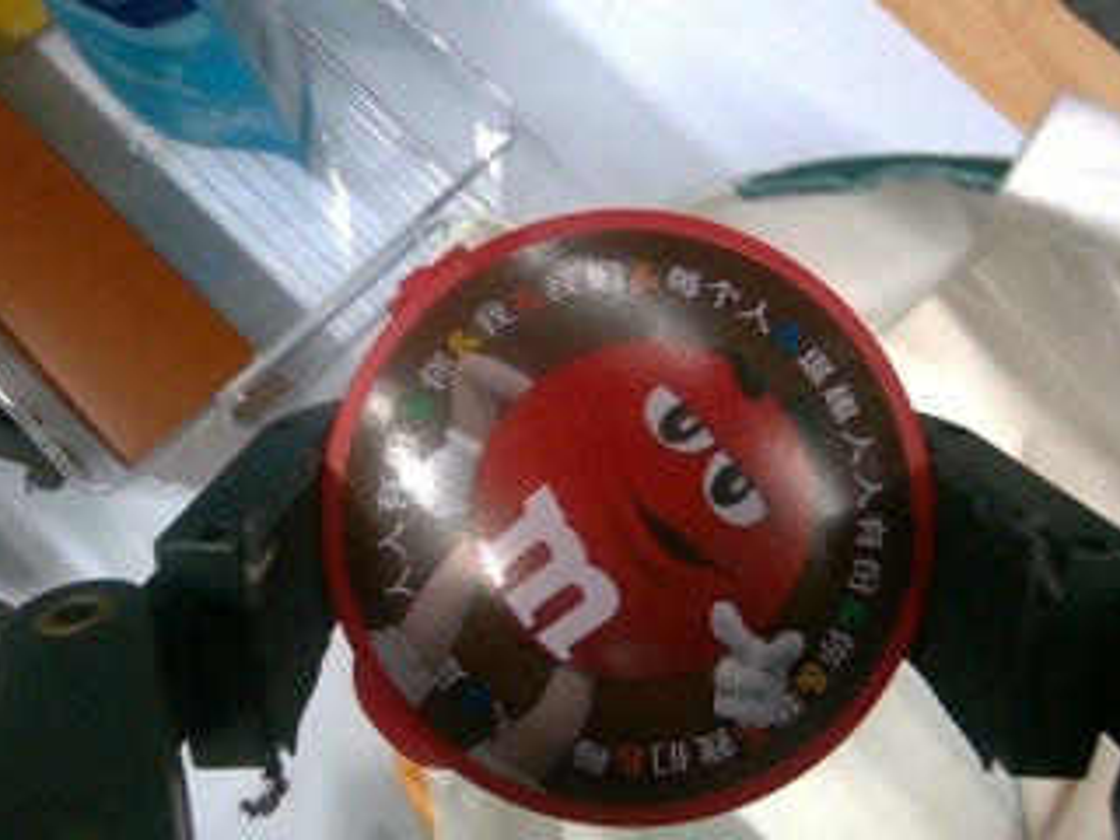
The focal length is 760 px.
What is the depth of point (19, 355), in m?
0.227
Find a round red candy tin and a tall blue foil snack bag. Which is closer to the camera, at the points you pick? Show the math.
Round red candy tin: pixel (631, 505), depth ≈ 8.3 cm
Tall blue foil snack bag: pixel (194, 61), depth ≈ 22.6 cm
Compare the depths: 8.3 < 22.6
Answer: round red candy tin
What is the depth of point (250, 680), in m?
0.069
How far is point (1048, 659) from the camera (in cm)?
6.7
